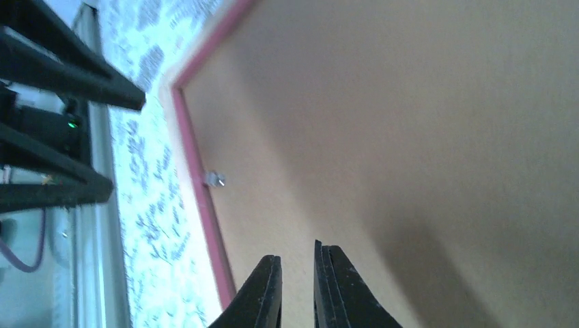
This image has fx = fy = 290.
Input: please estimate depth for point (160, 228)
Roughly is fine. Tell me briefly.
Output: 24 cm.
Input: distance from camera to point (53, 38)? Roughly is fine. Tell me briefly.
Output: Close to 13 cm.
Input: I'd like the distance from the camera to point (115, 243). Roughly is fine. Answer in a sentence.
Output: The camera is 29 cm from point (115, 243).
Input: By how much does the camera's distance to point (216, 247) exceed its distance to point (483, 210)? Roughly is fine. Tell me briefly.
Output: Something like 8 cm.
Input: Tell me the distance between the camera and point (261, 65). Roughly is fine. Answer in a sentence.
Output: It's about 19 cm away.
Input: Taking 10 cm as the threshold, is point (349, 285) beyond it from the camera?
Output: Nope
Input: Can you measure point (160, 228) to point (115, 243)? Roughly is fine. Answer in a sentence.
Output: They're about 9 cm apart.
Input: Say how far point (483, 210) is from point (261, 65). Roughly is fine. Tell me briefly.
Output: About 14 cm, straight-line.
